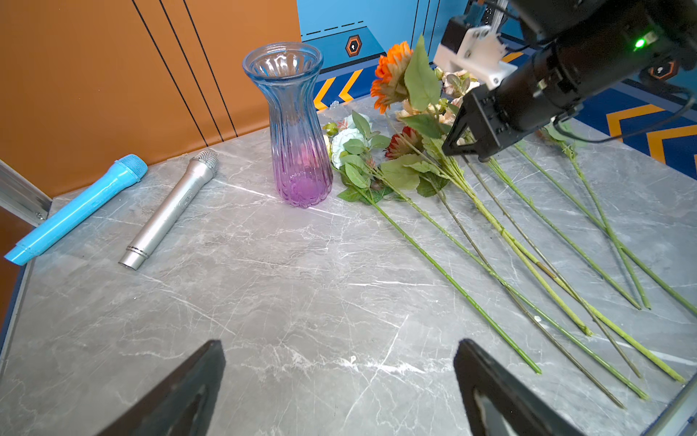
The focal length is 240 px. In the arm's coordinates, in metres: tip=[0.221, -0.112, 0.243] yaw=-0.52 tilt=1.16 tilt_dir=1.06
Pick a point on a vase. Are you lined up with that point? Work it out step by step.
Vase: at (281, 67)
Where the gripper would land if lowered vertically: (345, 401)
Offset right in the picture ≈ -0.081 m
Offset up in the picture ≈ 0.334 m
Picture right, in the arm's axes = (cos(yaw), sin(yaw)) = (cos(-0.52), sin(-0.52)) = (0.868, -0.497)
Picture up, in the arm's axes = (-sin(yaw), cos(yaw)) = (0.497, 0.868)
Move = offset right * picture right + offset up * picture up = -0.081 * (0.868, -0.497) + 0.334 * (0.497, 0.868) = (0.096, 0.330) m
New position = tip + move = (0.221, -0.112) + (0.096, 0.330) = (0.317, 0.218) m
Distance to move = sqrt(0.096^2 + 0.330^2) = 0.344 m
Lined up (within 0.02 m)? 0.344 >= 0.02, so no
